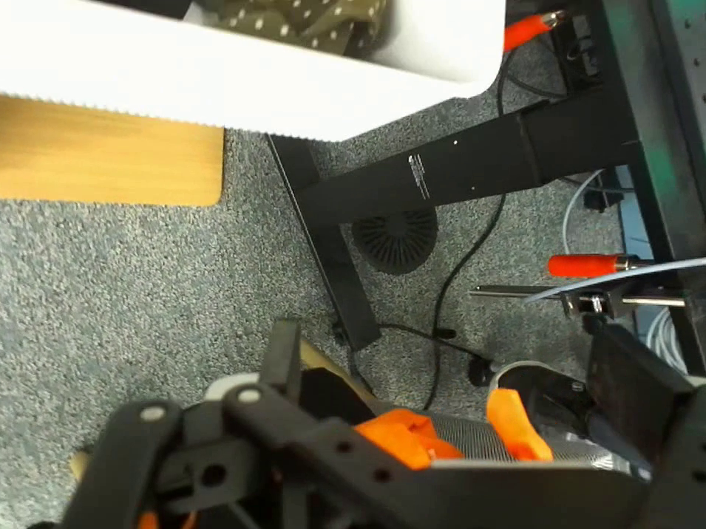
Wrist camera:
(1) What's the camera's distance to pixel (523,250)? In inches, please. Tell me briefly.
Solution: Pixel (523,250) sits about 55 in away.
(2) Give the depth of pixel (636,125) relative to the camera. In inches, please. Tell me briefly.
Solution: Its depth is about 14 in.
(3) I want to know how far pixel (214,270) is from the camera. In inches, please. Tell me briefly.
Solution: Roughly 41 in.
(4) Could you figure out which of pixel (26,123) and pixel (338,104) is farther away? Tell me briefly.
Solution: That would be pixel (26,123).
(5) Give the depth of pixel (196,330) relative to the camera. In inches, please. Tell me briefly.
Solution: Close to 40 in.
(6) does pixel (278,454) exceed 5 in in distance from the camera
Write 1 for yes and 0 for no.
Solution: 0
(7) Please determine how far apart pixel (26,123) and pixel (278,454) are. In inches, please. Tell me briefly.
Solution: Roughly 39 in.
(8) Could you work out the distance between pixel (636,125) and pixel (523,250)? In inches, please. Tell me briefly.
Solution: That's roughly 42 in.
